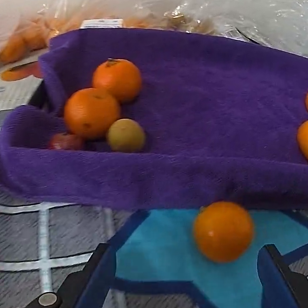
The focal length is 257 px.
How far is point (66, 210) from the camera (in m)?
0.145
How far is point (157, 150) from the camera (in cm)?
18.1
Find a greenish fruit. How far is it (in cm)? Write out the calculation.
Location: (126, 135)
Opposite edges: (106, 135), (145, 135)
Apparent size = 145 - 106 = 39 px
Actual size ≈ 2.6 cm
Depth = focal length × actual size / apparent size = 257 × 2.6 / 39 = 17.1 cm
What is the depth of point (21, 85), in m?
0.224
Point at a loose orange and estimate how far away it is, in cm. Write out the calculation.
Location: (223, 231)
Opposite edges: (196, 245), (251, 217)
Apparent size = √((251 - 196)² + (245 - 217)²) = 62 px
Actual size ≈ 3.3 cm
Depth = focal length × actual size / apparent size = 257 × 3.3 / 62 = 13.7 cm
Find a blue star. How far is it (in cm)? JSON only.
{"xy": [191, 267], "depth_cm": 13.9}
